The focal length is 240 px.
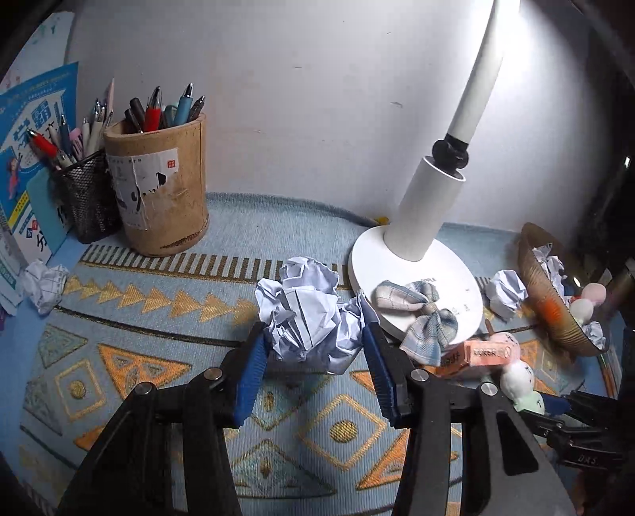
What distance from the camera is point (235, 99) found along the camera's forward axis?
18.9cm

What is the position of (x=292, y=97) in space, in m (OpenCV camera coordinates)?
(-0.022, -0.161, 0.194)

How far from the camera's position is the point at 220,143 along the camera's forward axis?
220 millimetres

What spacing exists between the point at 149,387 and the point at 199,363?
0.300ft

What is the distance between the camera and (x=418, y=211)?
20.5 centimetres

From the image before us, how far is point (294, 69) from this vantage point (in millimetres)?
173

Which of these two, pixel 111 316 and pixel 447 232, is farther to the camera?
pixel 447 232

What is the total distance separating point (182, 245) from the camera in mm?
206

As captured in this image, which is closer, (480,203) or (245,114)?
(245,114)

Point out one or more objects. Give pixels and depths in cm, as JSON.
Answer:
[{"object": "plaid bow", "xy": [431, 331], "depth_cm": 16.4}]

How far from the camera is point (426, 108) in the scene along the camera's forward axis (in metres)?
0.199

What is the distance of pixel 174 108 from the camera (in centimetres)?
15.0

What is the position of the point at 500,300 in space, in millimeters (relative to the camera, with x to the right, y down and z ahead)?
(213, 40, 218)

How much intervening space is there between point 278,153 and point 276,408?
232mm

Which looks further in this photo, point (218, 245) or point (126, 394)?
point (218, 245)

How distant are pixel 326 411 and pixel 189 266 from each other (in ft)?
0.547

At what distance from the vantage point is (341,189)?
0.272 m
